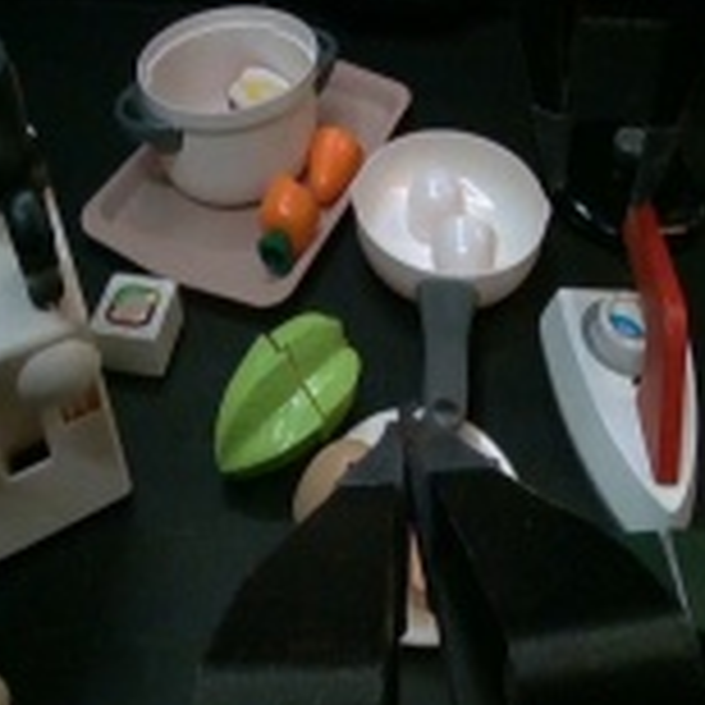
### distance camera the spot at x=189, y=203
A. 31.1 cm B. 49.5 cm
B.

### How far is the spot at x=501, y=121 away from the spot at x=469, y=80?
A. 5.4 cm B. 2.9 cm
A.

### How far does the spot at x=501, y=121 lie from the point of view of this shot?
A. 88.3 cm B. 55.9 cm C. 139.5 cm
B.

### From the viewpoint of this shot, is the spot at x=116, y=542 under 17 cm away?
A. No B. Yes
A.

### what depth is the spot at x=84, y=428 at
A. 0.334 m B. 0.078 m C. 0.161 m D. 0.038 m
A.

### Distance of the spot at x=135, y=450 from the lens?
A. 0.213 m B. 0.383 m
B.

